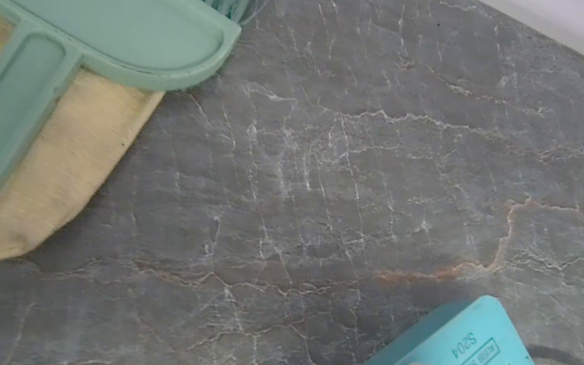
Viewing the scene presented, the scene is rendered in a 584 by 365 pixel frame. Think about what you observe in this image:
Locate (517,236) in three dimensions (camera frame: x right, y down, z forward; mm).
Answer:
(132, 31, 262)

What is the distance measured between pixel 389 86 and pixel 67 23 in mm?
162

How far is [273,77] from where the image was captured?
239 mm

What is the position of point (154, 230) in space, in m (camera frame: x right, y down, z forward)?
(-0.057, 0.020, 0.189)

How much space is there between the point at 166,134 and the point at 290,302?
88mm

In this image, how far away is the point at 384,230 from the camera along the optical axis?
230 mm

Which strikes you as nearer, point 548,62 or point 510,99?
point 510,99

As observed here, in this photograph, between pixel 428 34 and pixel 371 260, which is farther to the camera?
pixel 428 34

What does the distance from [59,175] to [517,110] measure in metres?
0.27

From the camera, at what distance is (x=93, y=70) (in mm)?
194

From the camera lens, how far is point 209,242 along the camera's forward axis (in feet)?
0.64

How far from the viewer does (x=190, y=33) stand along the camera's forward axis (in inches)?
8.46

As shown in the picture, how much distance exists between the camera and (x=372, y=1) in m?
0.28

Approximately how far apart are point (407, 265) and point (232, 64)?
0.13 meters

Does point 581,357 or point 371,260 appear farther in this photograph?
point 581,357

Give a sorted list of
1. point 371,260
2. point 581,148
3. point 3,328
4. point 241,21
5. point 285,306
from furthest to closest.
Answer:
point 581,148, point 241,21, point 371,260, point 285,306, point 3,328

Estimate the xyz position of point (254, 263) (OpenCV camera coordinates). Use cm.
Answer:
(-1.6, 3.5, 19.9)

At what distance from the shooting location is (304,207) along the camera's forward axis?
21.8 centimetres

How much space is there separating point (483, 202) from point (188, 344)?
0.18 m

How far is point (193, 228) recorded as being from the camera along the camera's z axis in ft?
0.64

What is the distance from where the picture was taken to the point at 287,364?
187 mm

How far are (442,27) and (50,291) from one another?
0.26 metres

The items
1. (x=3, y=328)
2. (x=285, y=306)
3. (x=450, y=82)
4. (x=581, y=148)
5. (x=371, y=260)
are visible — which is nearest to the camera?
(x=3, y=328)
